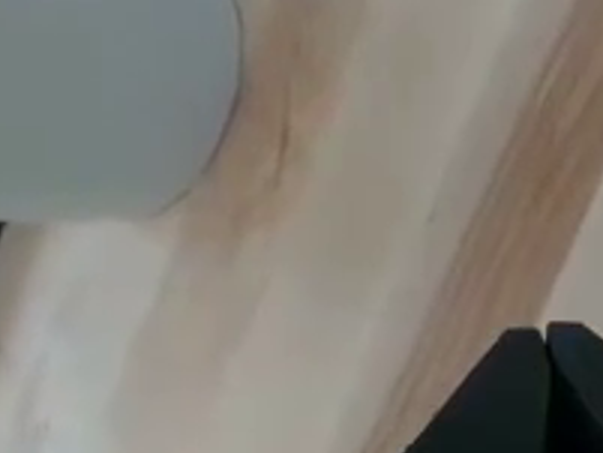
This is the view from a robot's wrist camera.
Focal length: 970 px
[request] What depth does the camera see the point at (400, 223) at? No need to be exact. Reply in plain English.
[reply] The point at (400, 223) has a depth from the camera of 26cm.
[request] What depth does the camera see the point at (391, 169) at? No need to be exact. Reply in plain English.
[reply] The point at (391, 169) has a depth from the camera of 27cm.
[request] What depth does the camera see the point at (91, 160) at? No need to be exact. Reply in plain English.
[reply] The point at (91, 160) has a depth from the camera of 29cm.
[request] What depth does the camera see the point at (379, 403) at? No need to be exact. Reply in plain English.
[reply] The point at (379, 403) has a depth from the camera of 26cm.
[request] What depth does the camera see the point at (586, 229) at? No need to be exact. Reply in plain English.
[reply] The point at (586, 229) has a depth from the camera of 22cm.
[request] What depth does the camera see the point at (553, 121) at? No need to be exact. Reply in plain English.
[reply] The point at (553, 121) has a depth from the camera of 23cm.
